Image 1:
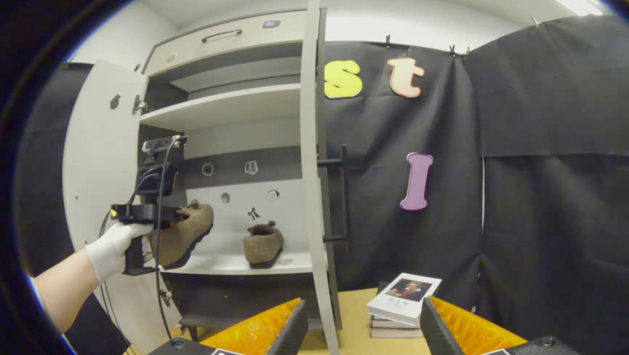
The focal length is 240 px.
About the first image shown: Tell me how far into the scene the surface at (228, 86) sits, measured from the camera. 29.8in
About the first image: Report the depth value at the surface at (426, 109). 40.2in
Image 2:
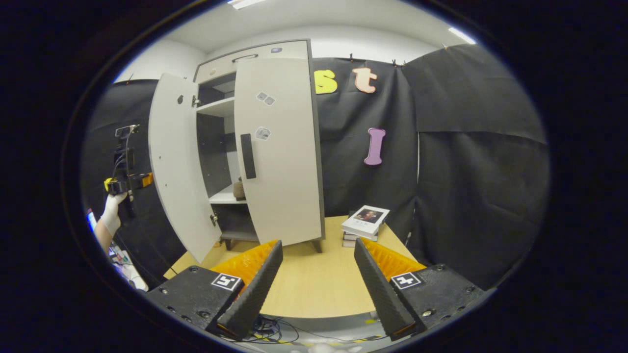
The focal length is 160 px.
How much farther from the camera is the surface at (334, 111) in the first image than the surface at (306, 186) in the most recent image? 20.3in
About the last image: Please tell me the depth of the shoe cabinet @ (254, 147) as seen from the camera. 17.9in
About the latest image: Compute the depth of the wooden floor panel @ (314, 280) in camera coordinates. 18.9in
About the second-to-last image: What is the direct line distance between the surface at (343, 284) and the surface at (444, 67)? 55.0in
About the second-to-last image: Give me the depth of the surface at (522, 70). 22.8in
